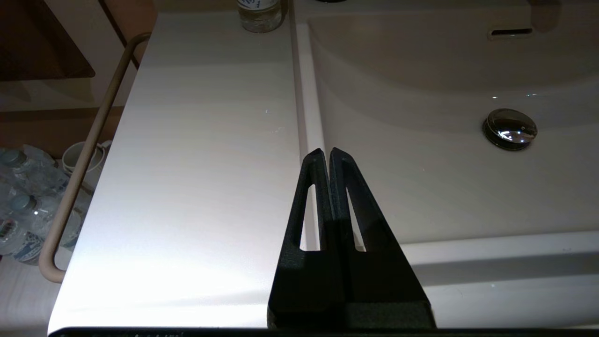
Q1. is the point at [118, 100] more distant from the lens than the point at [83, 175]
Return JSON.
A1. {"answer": true}

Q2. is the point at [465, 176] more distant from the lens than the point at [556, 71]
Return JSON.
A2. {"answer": false}

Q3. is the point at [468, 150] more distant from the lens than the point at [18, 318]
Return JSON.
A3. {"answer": false}

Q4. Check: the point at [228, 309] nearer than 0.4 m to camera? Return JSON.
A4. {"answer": true}

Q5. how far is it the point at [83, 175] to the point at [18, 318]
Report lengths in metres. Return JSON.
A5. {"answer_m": 0.533}

